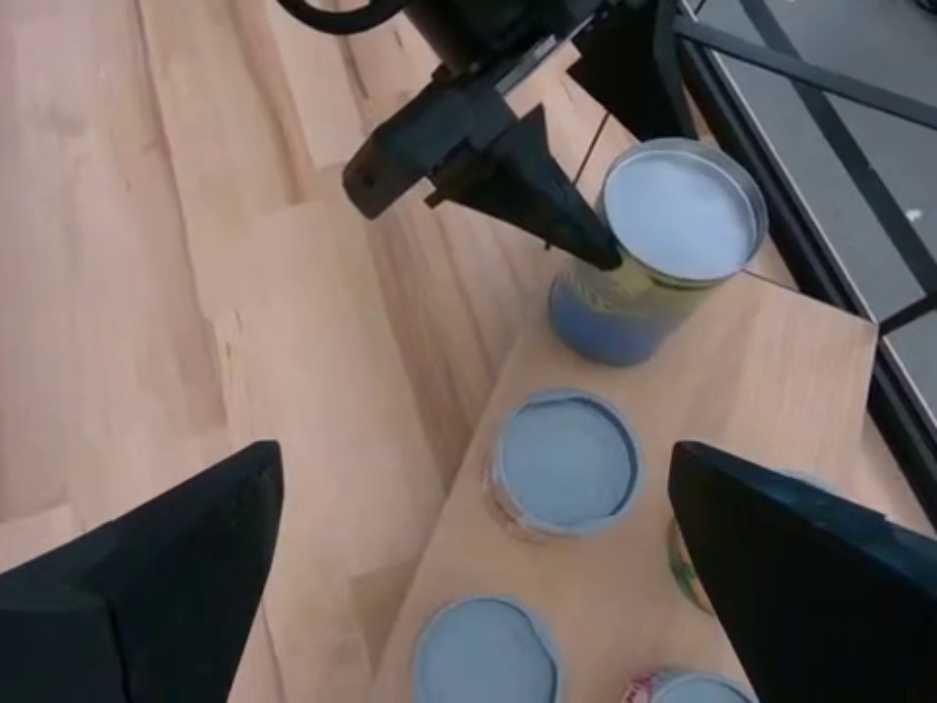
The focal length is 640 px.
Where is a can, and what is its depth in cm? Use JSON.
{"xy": [680, 206], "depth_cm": 26.7}
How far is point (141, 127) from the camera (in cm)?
44.6
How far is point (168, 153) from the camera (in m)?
0.440
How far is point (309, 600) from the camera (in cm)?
34.4
